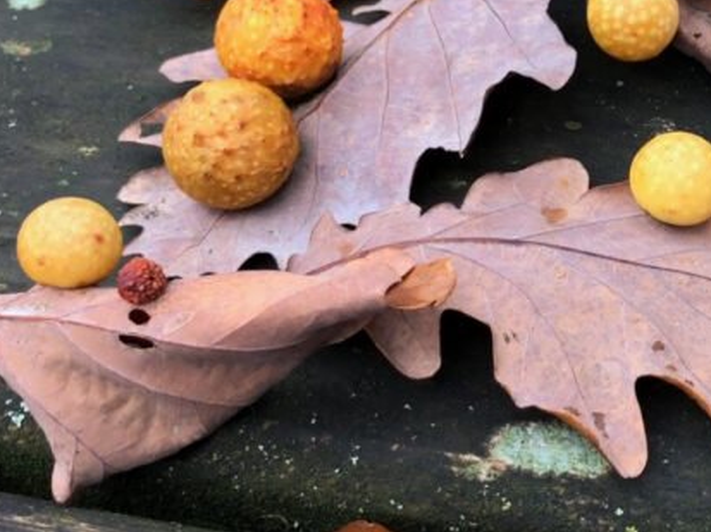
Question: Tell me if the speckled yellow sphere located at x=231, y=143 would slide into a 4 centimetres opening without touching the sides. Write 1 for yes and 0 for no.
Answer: 1

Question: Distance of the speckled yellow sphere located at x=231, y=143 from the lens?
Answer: Its depth is about 30.6 centimetres.

